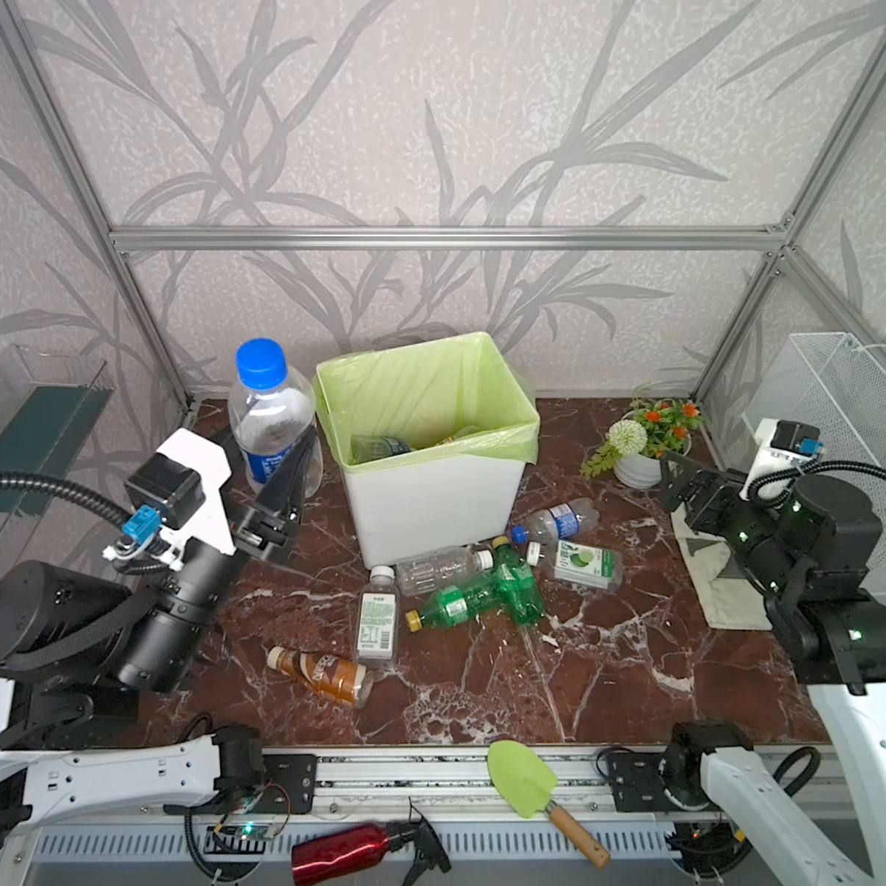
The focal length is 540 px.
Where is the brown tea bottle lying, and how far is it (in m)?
(351, 681), 0.786 m
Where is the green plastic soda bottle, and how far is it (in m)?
(511, 591), 0.893 m
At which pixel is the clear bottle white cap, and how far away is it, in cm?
(418, 577), 90.1 cm
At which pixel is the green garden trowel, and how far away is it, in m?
(528, 782), 0.751 m
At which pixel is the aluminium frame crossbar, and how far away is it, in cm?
(123, 238), 96.1 cm
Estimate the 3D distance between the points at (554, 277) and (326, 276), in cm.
44.5
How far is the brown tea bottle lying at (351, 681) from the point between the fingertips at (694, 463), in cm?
55.6
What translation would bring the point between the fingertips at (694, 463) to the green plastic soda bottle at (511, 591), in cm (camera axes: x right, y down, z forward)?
-19.3, 21.8, 21.3
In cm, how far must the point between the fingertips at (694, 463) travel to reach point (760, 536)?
14.5
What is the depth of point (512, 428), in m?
0.757
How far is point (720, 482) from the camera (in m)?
0.575
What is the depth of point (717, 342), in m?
1.173
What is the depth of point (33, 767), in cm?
52.1
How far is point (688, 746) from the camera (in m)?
0.672
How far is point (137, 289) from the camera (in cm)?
103.7
